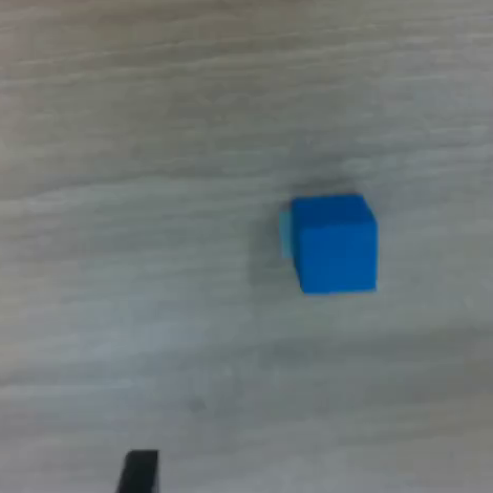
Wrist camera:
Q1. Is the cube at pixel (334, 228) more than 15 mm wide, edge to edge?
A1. Yes

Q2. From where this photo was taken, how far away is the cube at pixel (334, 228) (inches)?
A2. It's 8.2 in away.

